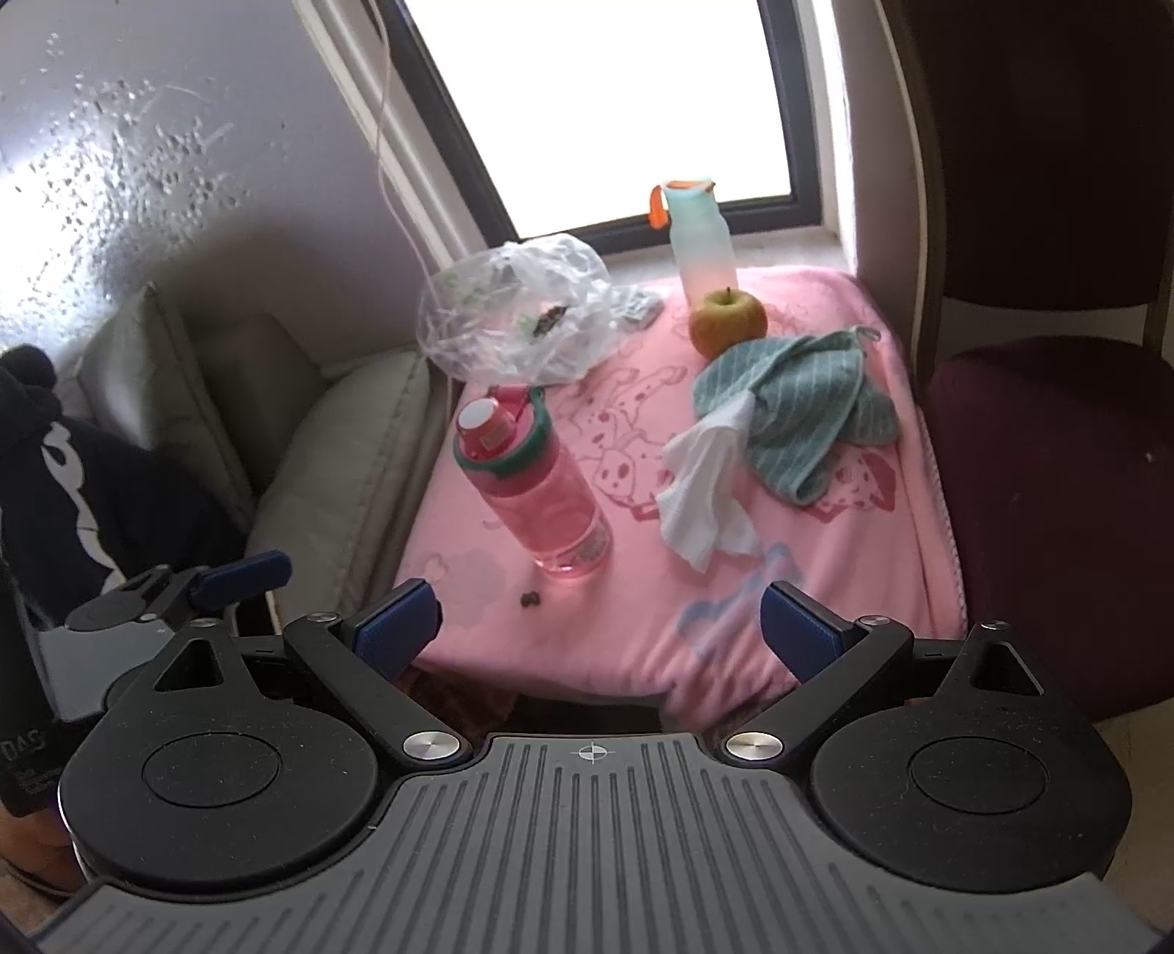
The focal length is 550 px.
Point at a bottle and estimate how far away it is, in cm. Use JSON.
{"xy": [511, 455], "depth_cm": 35.1}
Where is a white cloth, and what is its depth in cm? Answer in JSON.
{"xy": [703, 518], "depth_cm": 43.7}
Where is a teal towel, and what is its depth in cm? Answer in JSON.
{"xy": [808, 385], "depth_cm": 45.6}
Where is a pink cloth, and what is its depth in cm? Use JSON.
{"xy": [646, 627], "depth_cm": 41.2}
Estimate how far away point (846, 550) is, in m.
0.403
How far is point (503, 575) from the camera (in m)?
0.478
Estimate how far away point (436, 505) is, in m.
0.553
